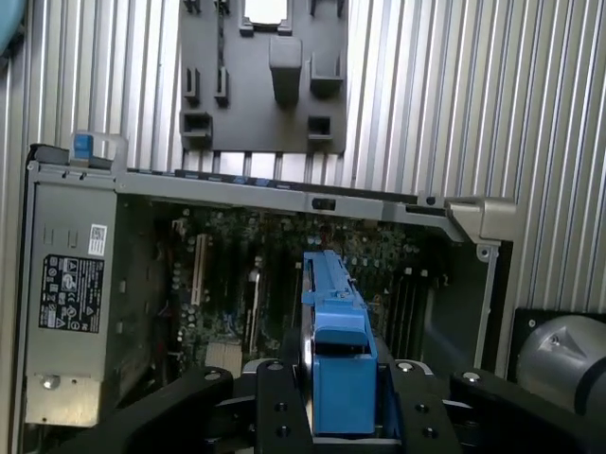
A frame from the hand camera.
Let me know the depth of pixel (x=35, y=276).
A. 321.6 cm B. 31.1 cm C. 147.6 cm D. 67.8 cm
B.
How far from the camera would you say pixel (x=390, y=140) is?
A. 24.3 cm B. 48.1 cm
B.
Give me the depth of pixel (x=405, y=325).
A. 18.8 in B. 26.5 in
A.
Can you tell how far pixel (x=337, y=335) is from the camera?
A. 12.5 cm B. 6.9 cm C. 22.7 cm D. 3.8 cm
A.
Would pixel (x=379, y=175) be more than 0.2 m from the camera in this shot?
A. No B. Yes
B.
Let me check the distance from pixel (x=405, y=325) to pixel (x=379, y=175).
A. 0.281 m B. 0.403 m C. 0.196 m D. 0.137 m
C.
